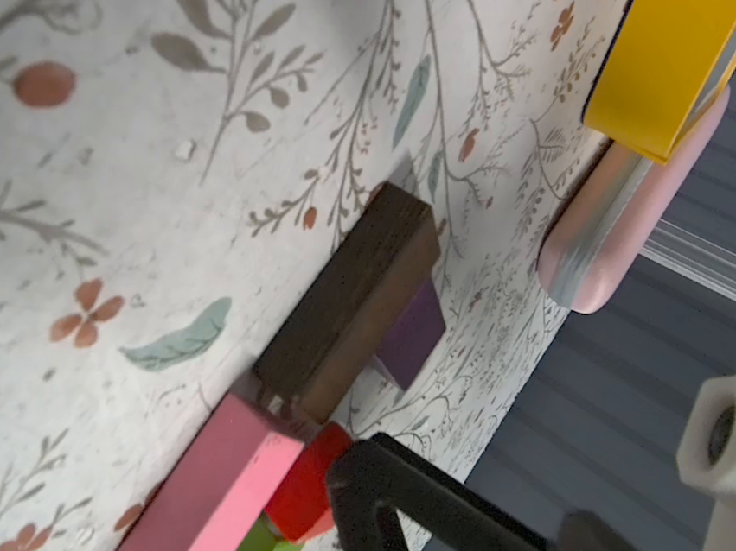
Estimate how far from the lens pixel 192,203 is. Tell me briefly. From where the picture was taken, pixel 192,203 is about 9.8 centimeters away.
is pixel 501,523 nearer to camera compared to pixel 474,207 yes
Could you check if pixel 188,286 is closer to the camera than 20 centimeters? yes
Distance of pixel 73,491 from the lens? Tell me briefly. The depth of pixel 73,491 is 11.2 centimeters.
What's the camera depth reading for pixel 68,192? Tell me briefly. Pixel 68,192 sits 7.5 centimeters from the camera.
